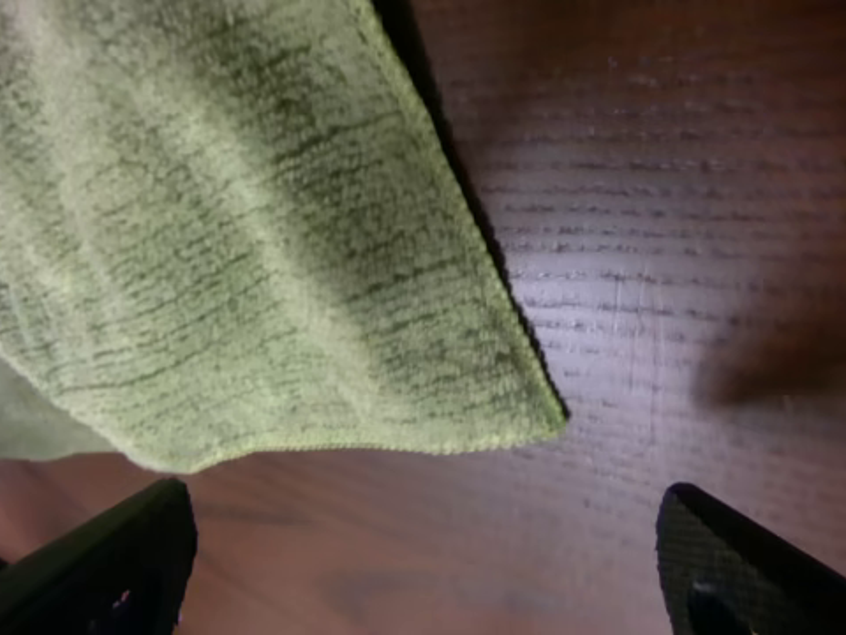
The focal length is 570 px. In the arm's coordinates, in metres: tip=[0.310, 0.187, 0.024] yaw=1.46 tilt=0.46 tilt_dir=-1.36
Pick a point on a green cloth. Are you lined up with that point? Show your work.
Green cloth: pixel (184, 274)
Where the gripper would land: (486, 406)
Error right in the image ≈ -0.075 m
Error up in the image ≈ 0.016 m
Image right, in the arm's axes = (cos(yaw), sin(yaw)) = (cos(1.46), sin(1.46)) = (0.111, 0.994)
Image up, in the arm's axes = (-sin(yaw), cos(yaw)) = (-0.994, 0.111)
Move = error right × image right + error up × image up = -0.075 × (0.111, 0.994) + 0.016 × (-0.994, 0.111) = (-0.024, -0.073) m
New position = tip + move = (0.310, 0.187) + (-0.024, -0.073) = (0.286, 0.114) m
Length of the move = √((-0.024)² + (-0.073)²) = 0.077 m
Lined up (within 0.02 m)? 0.077 ≥ 0.02, so no
